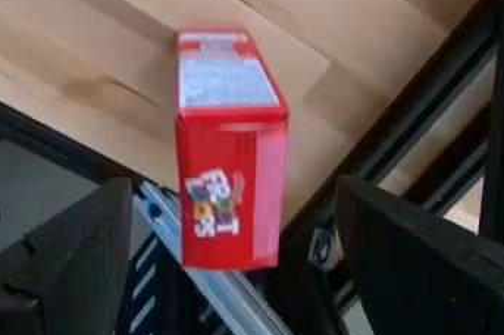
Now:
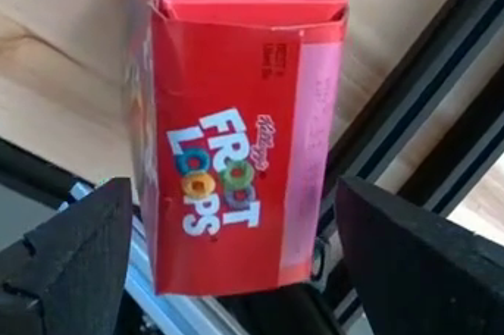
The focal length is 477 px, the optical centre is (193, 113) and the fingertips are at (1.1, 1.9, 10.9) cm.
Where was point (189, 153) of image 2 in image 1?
[196, 192]
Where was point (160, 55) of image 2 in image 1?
[179, 138]
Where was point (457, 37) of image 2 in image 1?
[441, 81]
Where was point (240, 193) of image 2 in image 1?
[226, 215]
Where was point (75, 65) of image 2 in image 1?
[142, 99]
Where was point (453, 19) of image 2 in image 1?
[439, 65]
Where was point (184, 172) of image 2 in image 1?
[194, 201]
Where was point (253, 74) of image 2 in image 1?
[231, 151]
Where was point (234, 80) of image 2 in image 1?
[220, 154]
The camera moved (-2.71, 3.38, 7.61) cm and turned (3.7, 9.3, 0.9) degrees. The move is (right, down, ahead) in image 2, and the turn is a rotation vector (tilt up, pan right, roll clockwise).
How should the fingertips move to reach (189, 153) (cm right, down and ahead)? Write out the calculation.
Match in image 1: (196, 192)
Lens distortion: small
Without the rotation = (196, 192) rotated by (-3.7, -9.3, -0.9) degrees = (119, 226)
Shift in y = 226 - 153 = 73 px
Pixels from centre = 226 - 113 = 113 px
Depth = (focal length × move down - pixels from centre × move ahead) / shift = (477 × 3.38 - 113 × 7.61) / 73 = (1612.26 - 859.93) / 73 = 752.33 / 73 = 10.3 cm
Right of the camera = (x - centre x) × depth / focal length = (189 - 193) × 10.3 / 477 = -0.1 cm
Down from the camera = (y - centre y) × depth / focal length = (153 - 113) × 10.3 / 477 = 0.9 cm
Offset = (right, down, depth) - fingertips = (-0.1, 0.9, 10.3) - (1.1, 1.9, 10.9) = (-1.2, -1.0, -0.6) cm
Between the fingers? maybe
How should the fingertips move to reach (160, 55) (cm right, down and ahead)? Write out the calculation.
Match in image 1: (179, 138)
Lens distortion: small
Without the rotation = (179, 138) rotated by (-3.7, -9.3, -0.9) degrees = (101, 171)
Shift in y = 171 - 55 = 116 px
Pixels from centre = 171 - 113 = 58 px
Depth = (focal length × move down - pixels from centre × move ahead) / shift = (477 × 3.38 - 58 × 7.61) / 116 = (1612.26 - 441.38) / 116 = 1170.88 / 116 = 10.1 cm
Right of the camera = (x - centre x) × depth / focal length = (160 - 193) × 10.1 / 477 = -0.7 cm
Down from the camera = (y - centre y) × depth / focal length = (55 - 113) × 10.1 / 477 = -1.2 cm
Offset = (right, down, depth) - fingertips = (-0.7, -1.2, 10.1) - (1.1, 1.9, 10.9) = (-1.8, -3.1, -0.8) cm
Between the fingers? no
